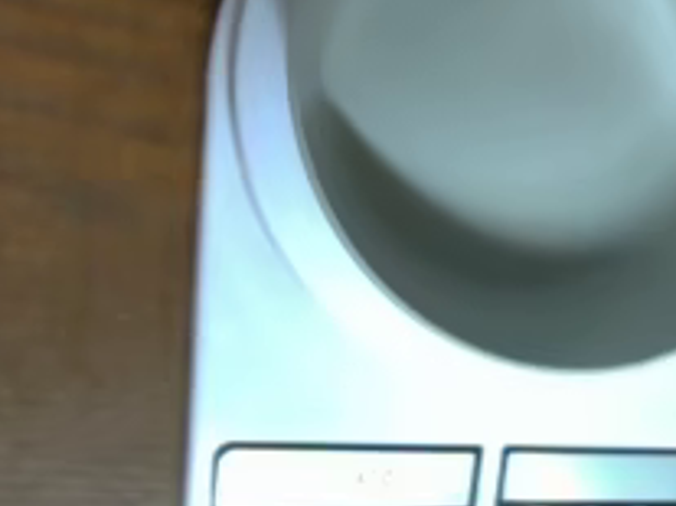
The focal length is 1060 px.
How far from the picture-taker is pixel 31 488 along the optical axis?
0.895 ft

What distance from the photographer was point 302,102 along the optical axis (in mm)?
221

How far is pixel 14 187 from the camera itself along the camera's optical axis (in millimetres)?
272

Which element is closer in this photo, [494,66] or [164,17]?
[494,66]

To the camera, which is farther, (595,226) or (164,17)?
(164,17)

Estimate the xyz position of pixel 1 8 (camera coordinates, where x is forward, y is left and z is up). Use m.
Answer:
(0.271, 0.078, 0.057)

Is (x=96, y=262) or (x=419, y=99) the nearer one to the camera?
(x=419, y=99)

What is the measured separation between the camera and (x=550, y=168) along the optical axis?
256 millimetres

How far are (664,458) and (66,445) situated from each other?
157 millimetres

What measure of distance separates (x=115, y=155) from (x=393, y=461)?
0.103 meters

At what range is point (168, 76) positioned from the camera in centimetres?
27.8

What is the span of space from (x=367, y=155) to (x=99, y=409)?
0.096m

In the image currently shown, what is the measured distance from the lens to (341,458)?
0.265 meters

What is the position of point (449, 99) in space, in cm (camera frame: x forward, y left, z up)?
(25.0, -2.7, 3.5)

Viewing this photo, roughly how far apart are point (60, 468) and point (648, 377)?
0.504 ft

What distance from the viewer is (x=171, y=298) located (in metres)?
0.278

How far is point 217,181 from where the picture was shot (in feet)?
0.851

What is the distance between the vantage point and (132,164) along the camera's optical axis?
0.907ft

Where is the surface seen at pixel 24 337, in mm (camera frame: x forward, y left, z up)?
(272, 75, -21)

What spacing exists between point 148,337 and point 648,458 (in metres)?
0.136

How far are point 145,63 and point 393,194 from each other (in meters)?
0.075
